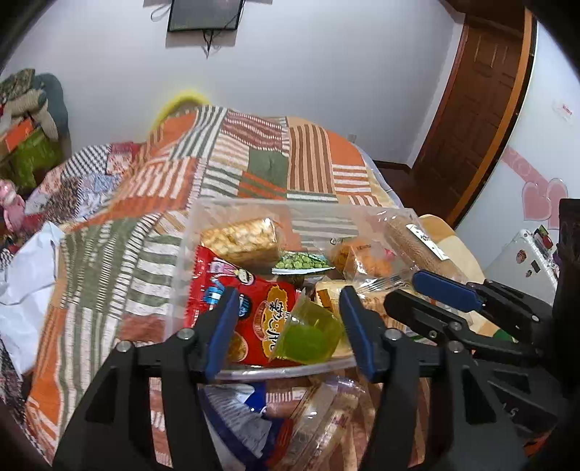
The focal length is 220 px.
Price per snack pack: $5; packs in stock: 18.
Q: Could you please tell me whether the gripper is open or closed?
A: It is open
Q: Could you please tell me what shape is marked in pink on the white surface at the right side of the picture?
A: A heart
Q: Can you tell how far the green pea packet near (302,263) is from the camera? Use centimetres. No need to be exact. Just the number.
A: 21
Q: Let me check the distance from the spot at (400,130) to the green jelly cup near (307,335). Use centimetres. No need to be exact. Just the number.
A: 219
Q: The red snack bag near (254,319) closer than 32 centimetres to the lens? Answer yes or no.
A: yes
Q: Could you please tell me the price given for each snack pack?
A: $5 per pack
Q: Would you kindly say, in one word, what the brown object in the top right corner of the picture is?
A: Door
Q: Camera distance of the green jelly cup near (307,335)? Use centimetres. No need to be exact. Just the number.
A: 13
